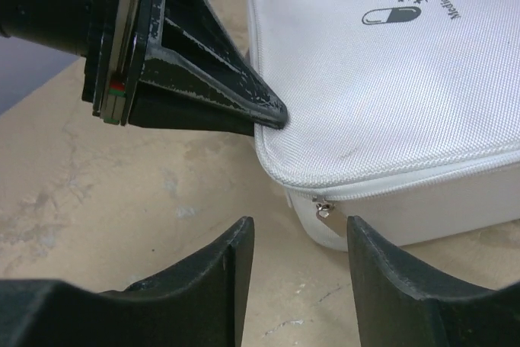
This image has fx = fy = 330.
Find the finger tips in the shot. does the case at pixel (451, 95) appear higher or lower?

In the shot, the case at pixel (451, 95) appears higher than the finger tips.

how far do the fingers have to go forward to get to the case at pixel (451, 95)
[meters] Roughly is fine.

That'd be 0.07 meters.

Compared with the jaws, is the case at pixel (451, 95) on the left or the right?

From what I can see, right.

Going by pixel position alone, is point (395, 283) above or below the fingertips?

Point (395, 283) appears below the fingertips in the picture.

